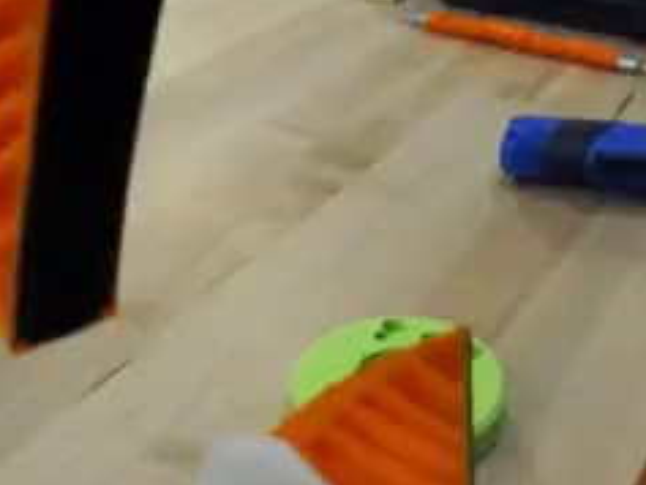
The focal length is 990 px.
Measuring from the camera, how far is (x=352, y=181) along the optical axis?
1.940 feet

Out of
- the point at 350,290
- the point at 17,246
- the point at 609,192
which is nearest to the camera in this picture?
the point at 17,246

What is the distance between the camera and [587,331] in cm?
46.3

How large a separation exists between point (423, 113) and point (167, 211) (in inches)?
7.69

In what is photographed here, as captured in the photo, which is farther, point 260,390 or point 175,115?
point 175,115

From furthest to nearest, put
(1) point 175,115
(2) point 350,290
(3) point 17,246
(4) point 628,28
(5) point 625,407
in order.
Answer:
1. (4) point 628,28
2. (1) point 175,115
3. (2) point 350,290
4. (5) point 625,407
5. (3) point 17,246

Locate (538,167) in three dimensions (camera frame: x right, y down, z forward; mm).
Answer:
(124, -43, 565)

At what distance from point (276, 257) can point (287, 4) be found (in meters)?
0.38

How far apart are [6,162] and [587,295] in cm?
36.7

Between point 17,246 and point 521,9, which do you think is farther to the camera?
point 521,9

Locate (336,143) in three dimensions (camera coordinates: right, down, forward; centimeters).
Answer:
(1.0, -6.2, 63.2)

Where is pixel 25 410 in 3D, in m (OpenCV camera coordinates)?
(-0.122, 0.071, 0.433)

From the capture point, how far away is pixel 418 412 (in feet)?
0.46

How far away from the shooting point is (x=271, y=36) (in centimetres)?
78.4

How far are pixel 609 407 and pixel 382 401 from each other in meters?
0.30

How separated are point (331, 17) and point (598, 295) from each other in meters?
0.41

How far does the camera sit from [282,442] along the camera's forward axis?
5.20 inches

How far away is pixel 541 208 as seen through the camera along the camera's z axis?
22.02 inches

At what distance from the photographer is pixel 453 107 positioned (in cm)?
67.7

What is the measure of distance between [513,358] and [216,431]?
0.14m

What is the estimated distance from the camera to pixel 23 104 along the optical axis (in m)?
0.17

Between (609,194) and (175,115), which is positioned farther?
(175,115)

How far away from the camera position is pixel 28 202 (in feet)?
0.57
